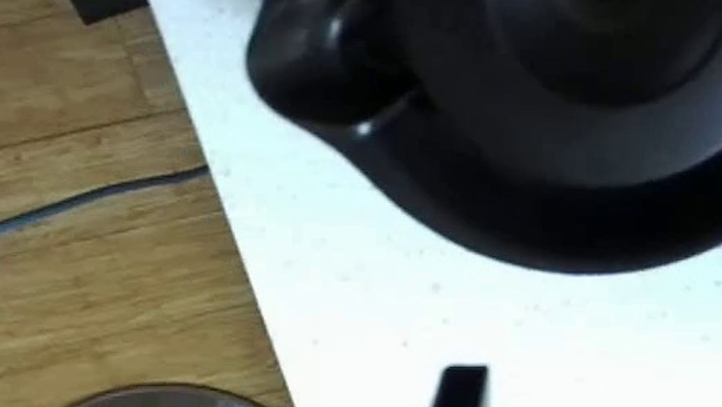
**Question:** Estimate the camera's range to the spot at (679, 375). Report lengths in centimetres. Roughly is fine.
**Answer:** 42

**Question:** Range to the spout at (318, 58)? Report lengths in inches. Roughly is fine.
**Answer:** 9

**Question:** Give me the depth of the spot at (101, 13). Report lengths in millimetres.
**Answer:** 1182

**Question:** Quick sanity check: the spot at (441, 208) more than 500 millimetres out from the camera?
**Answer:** no

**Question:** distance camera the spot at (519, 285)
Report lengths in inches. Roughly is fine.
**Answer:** 16

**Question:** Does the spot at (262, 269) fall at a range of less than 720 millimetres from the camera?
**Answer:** yes

